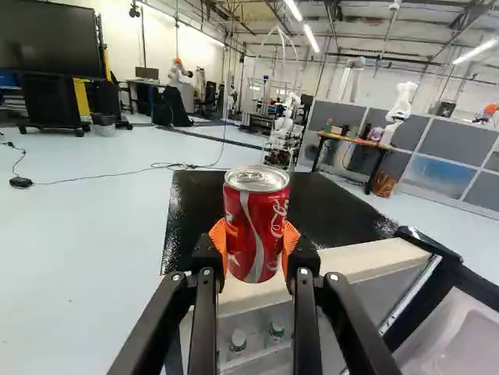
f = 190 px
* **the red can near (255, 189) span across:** 5.0 centimeters
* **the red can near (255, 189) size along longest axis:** 11.1 centimeters
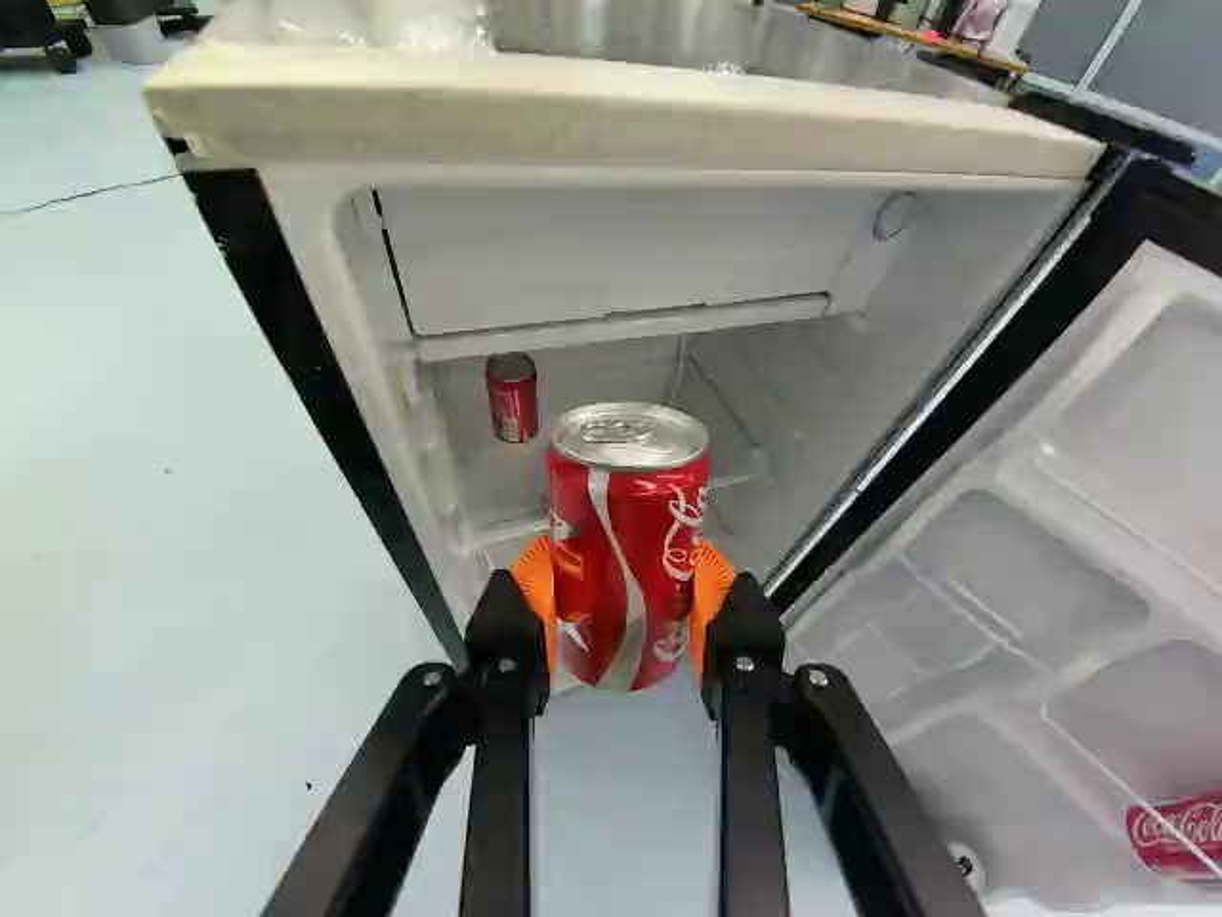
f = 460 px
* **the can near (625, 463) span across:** 5.0 centimeters
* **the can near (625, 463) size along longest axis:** 11.3 centimeters
